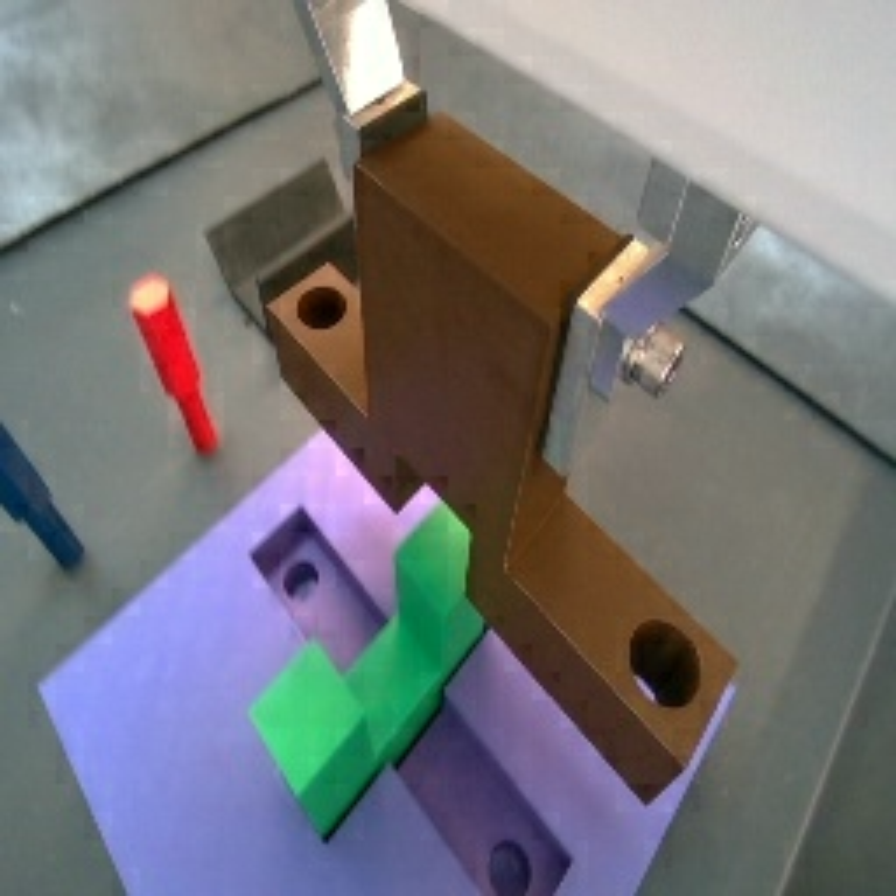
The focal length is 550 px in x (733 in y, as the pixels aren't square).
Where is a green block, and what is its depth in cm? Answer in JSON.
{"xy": [309, 719], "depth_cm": 19.2}
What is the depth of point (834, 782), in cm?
28.2
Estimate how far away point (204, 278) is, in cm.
46.4
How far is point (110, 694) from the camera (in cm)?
24.7
